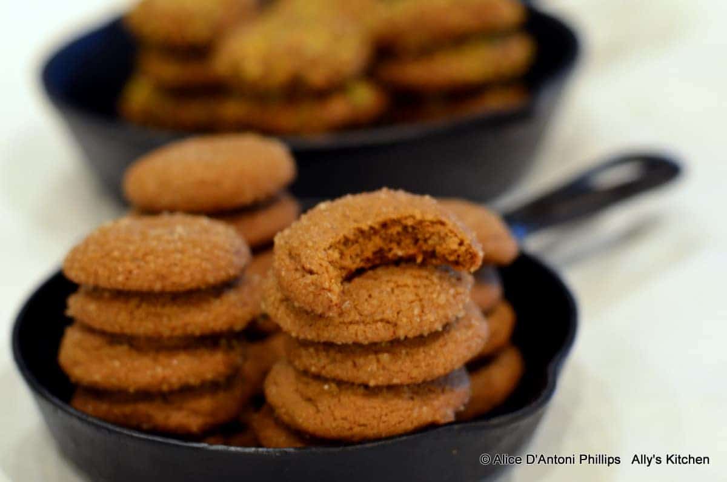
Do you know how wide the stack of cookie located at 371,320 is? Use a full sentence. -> The physical width of the stack of cookie located at 371,320 comes out to 6.2 centimetres.
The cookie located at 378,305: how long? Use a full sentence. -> A ruler laid along the cookie located at 378,305 would read about 4.6 centimetres.
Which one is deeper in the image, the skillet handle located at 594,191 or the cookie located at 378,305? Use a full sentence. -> Checking the cookie located at 378,305 against the skillet handle located at 594,191, the farther from the camera turns out to be the skillet handle.
